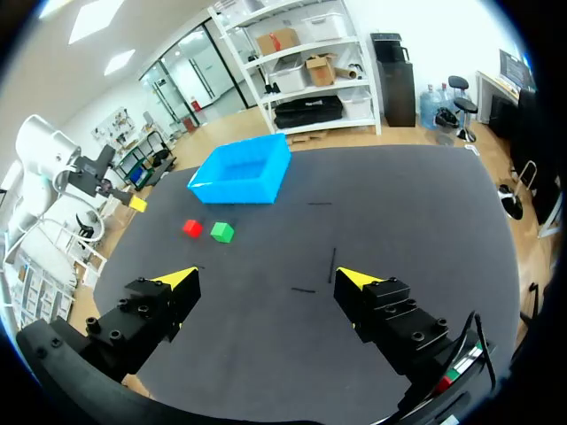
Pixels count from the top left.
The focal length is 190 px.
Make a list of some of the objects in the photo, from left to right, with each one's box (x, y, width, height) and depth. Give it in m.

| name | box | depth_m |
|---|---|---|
| red cube | [183, 220, 20, 18] | 0.404 |
| blue plastic bin | [188, 134, 103, 70] | 0.500 |
| green cube | [211, 222, 23, 21] | 0.354 |
| white metal shelf | [261, 78, 108, 26] | 1.253 |
| clear plastic storage box | [269, 54, 40, 39] | 1.291 |
| black bag | [275, 96, 68, 32] | 1.745 |
| white metal shelf | [276, 117, 100, 18] | 1.581 |
| cardboard box | [306, 54, 30, 33] | 1.188 |
| clear plastic storage box | [338, 87, 34, 33] | 1.387 |
| black cabinet | [377, 61, 39, 66] | 1.098 |

